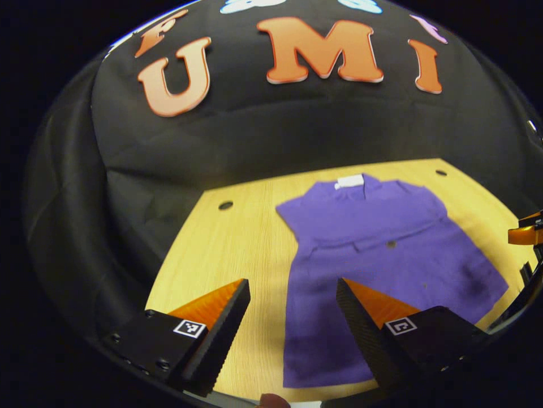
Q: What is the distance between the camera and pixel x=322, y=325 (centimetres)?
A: around 19.6 centimetres
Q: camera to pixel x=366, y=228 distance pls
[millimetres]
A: around 349 millimetres
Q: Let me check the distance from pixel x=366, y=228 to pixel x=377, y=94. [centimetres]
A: around 51.2 centimetres
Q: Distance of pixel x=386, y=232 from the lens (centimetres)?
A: around 32.0 centimetres
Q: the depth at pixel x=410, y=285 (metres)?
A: around 0.198 metres
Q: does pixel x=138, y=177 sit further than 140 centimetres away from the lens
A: no
